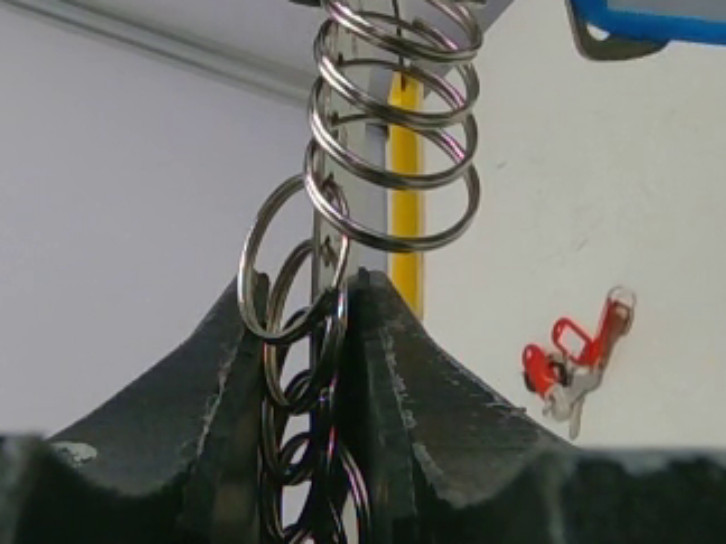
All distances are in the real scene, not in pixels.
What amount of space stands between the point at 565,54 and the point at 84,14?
513 mm

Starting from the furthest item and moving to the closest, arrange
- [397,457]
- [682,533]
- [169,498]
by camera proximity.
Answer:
[397,457], [169,498], [682,533]

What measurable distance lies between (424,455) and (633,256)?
56.0cm

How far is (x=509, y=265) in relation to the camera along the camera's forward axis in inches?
29.00

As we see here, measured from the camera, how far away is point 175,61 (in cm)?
96.2

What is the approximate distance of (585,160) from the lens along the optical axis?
67.4cm

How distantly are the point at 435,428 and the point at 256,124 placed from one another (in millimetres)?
924

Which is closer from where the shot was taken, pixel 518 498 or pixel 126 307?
pixel 518 498

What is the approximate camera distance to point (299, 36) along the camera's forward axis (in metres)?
0.955

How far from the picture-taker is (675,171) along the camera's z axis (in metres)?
0.586

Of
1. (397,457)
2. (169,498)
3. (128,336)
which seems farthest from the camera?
(128,336)

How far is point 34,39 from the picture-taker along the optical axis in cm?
88.8

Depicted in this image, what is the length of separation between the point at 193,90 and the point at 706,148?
1.906 ft

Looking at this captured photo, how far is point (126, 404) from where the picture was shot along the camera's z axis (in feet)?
0.295

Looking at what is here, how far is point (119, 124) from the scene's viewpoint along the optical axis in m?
0.894

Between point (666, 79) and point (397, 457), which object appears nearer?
point (397, 457)

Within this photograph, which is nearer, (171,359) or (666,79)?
(171,359)

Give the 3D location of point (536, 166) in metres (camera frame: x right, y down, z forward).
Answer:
(0.144, -0.088, 0.734)

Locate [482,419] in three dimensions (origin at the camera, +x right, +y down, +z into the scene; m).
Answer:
(0.011, 0.014, 0.087)

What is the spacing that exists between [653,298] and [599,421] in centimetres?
9.0

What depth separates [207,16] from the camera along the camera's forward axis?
92.8 centimetres

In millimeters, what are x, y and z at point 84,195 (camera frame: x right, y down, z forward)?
(-272, -74, 840)

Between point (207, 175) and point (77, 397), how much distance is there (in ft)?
0.911
